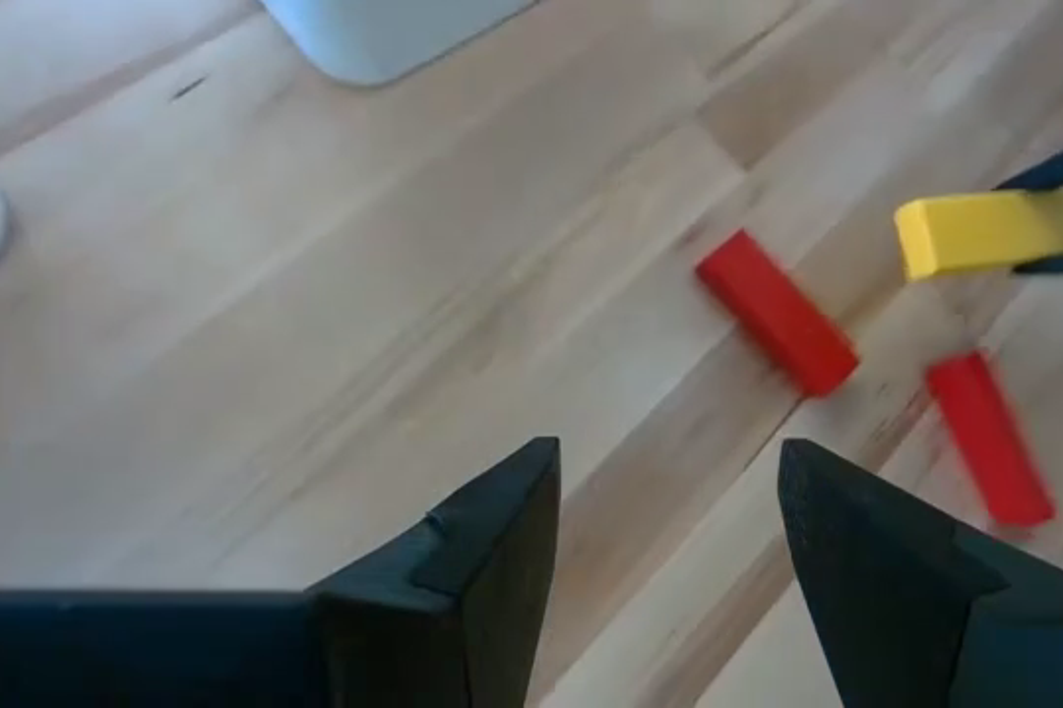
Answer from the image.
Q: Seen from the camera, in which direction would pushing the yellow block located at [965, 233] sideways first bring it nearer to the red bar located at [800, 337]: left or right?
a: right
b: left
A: b
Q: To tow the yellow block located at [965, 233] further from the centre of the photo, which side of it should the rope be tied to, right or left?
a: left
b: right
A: b
